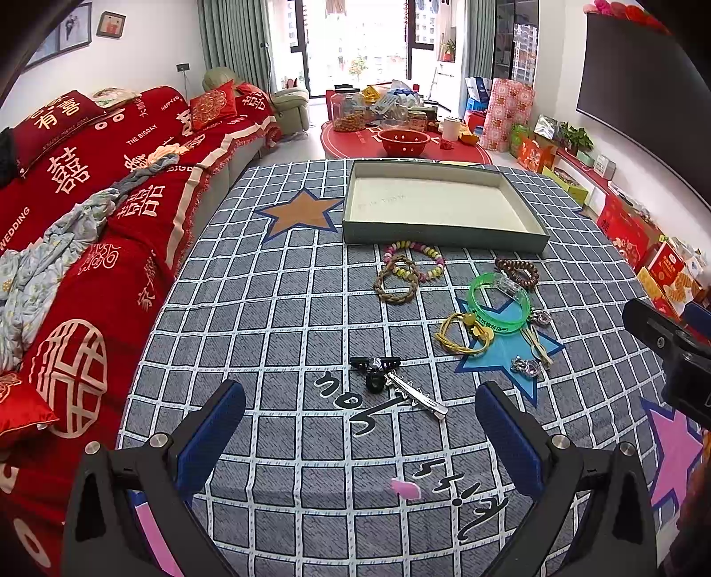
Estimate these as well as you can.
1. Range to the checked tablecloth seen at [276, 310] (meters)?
0.281 m
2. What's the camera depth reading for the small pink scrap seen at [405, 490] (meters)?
0.168 m
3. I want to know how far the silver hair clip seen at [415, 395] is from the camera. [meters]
0.213 m
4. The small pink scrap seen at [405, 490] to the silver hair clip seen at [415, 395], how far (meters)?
0.079 m
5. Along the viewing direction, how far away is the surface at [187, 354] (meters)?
0.248 m
